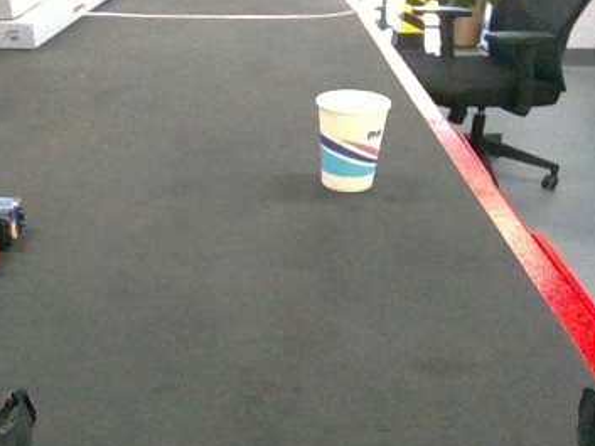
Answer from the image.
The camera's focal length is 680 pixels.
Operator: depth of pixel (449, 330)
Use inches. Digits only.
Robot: 19.7
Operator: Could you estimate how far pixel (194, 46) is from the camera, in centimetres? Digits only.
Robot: 123.7
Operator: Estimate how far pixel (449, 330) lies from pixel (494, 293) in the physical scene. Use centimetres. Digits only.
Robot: 7.1
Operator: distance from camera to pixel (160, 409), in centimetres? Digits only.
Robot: 40.8
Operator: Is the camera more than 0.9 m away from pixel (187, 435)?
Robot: No
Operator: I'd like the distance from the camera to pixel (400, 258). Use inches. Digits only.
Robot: 23.4
